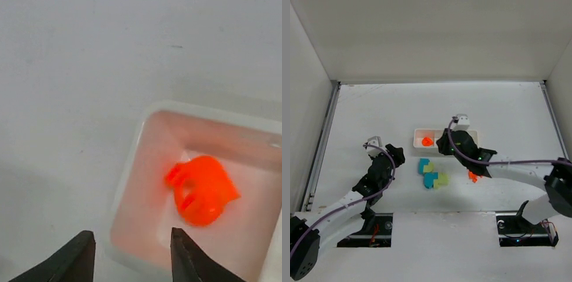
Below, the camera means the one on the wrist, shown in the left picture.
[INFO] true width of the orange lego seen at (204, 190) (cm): 4
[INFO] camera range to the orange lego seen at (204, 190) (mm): 234
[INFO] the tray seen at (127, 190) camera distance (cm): 21
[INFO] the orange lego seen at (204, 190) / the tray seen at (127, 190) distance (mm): 57
